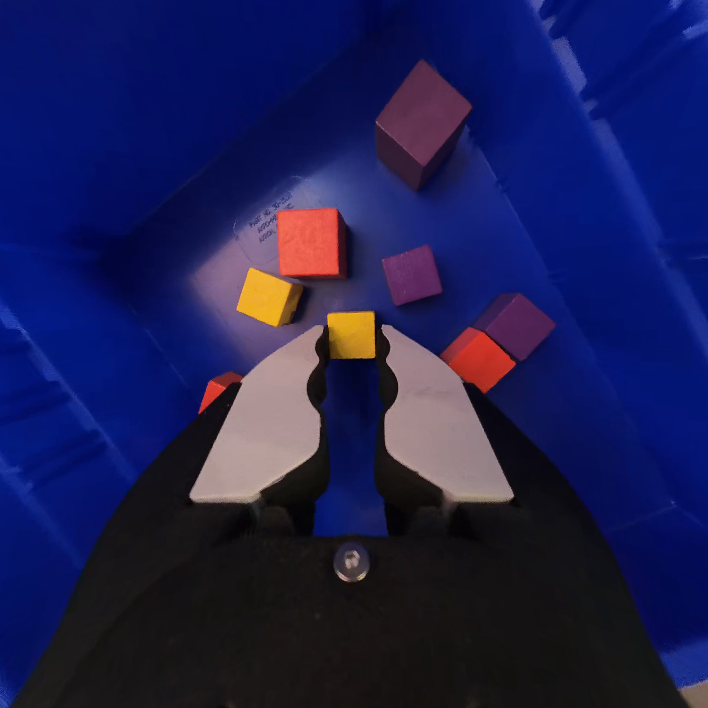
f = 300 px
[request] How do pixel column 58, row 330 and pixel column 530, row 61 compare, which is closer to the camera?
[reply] Pixel column 530, row 61.
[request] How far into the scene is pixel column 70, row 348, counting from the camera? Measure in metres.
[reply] ~0.123 m.
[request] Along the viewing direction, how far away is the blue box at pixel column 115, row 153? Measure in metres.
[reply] ~0.113 m.
